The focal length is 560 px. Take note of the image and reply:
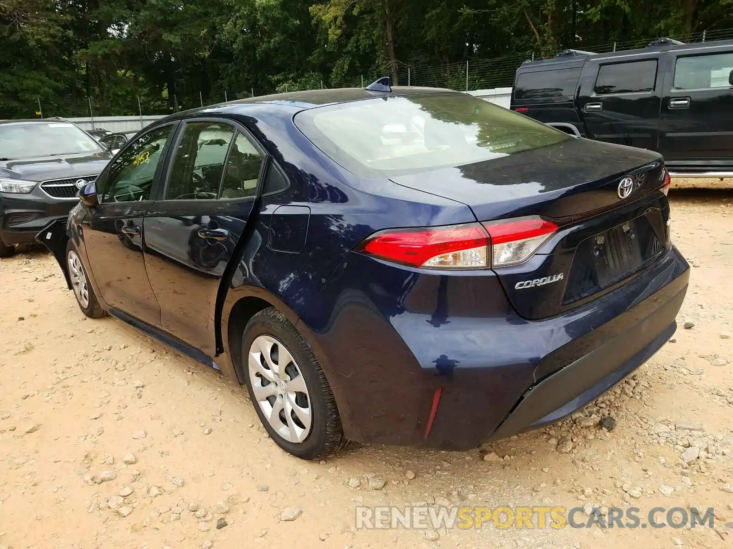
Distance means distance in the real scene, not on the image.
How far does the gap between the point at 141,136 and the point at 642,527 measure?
3469 mm

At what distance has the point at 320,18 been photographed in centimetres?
2802

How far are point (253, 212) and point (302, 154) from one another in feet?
1.15

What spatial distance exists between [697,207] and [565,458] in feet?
19.6

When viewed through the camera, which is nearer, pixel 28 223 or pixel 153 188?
pixel 153 188

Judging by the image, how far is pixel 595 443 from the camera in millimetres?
2611

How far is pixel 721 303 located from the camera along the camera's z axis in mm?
4059

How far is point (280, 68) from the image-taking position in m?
33.8

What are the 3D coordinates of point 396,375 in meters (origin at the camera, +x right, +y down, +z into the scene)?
(0.11, 0.37, 2.03)

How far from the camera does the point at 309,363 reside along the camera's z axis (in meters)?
2.33

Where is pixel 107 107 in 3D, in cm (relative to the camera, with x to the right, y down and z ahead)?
(-1514, -978, 3266)

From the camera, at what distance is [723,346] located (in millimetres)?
3420

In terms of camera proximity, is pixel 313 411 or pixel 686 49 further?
pixel 686 49

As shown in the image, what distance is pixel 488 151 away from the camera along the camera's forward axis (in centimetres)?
252

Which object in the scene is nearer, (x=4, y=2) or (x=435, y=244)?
(x=435, y=244)

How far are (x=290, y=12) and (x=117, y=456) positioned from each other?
32459mm

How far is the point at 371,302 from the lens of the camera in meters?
2.03

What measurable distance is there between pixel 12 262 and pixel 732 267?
7.88 metres

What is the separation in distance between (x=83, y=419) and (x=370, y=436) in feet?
6.31

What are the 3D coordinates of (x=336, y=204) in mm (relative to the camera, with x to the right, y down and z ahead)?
(-115, -272, 2174)

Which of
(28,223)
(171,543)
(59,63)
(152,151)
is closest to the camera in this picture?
(171,543)

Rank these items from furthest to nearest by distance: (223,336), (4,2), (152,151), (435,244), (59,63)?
(59,63)
(4,2)
(152,151)
(223,336)
(435,244)

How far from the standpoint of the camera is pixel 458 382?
6.33 feet
